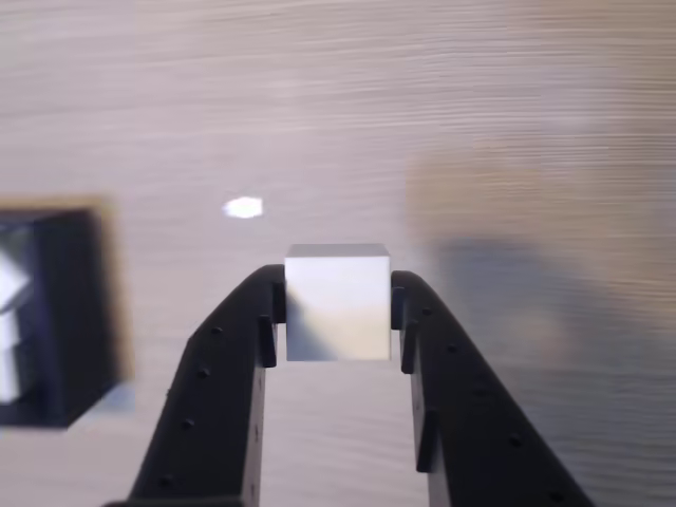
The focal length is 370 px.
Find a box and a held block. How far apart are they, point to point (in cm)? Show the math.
Box: pixel (67, 306), depth ≈ 21.0 cm
Held block: pixel (338, 302), depth ≈ 11.8 cm
Offset in the image plane ≈ 15.5 cm
Depth offset = 21.0 - 11.8 = 9.2 cm
Distance = √(offset in the image plane² + depth offset²) = √(15.5² + 9.2²) = 18.0 cm
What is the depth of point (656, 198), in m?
0.19
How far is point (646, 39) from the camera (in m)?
0.18
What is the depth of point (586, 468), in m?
0.20
